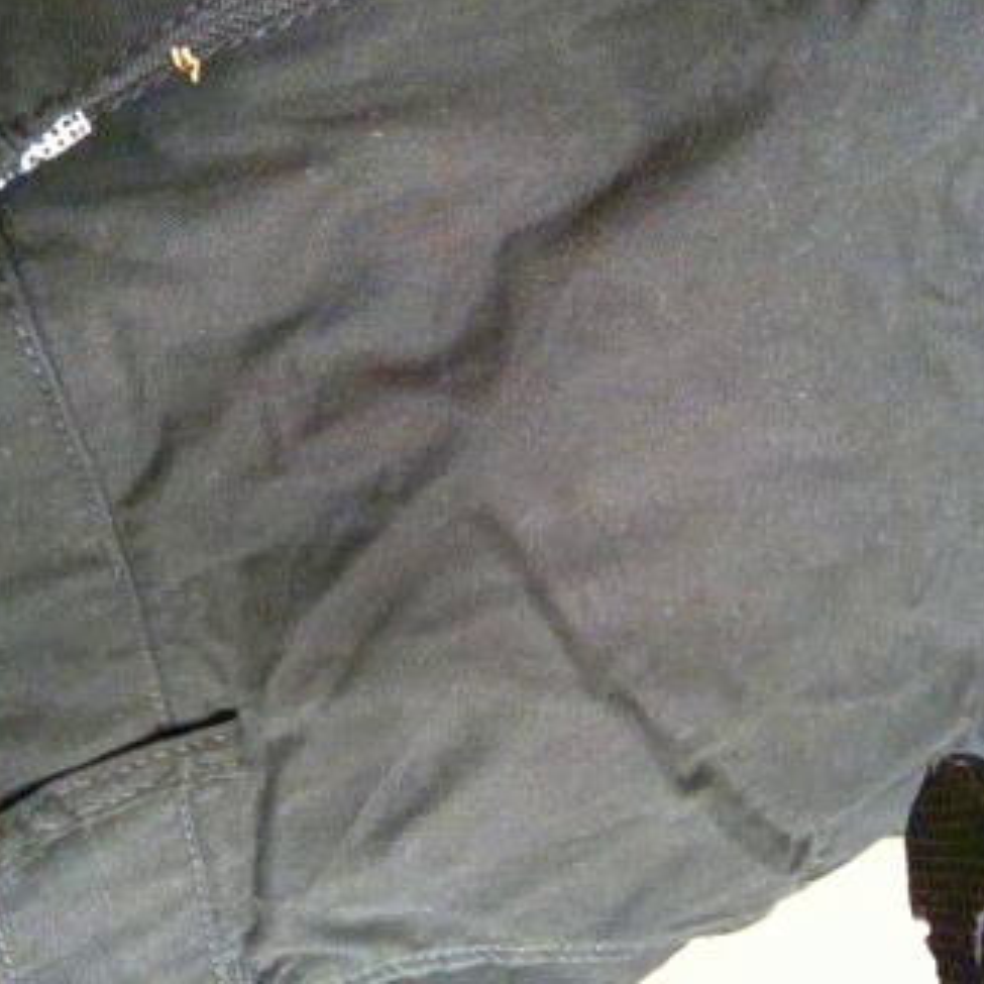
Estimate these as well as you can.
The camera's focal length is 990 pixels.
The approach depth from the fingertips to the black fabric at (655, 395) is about 0.10 m.
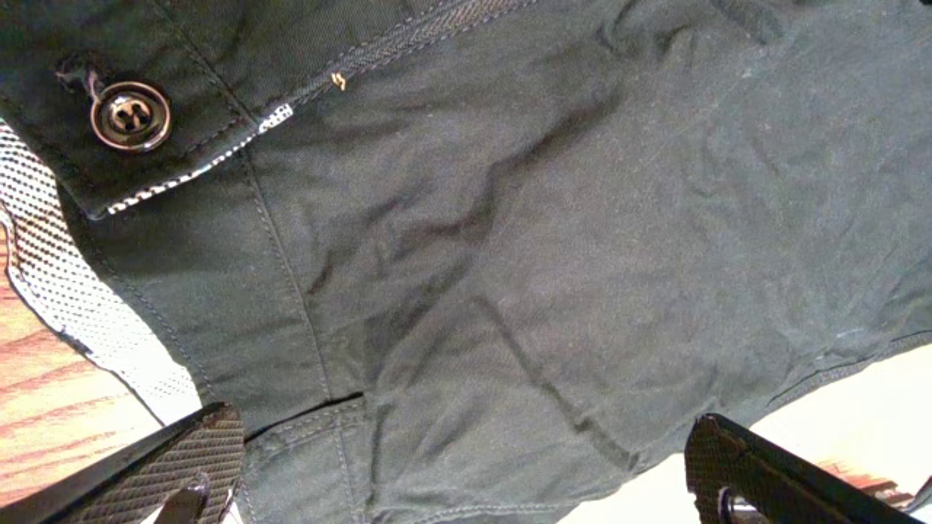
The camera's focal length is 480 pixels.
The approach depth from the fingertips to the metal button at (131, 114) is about 0.05 m.
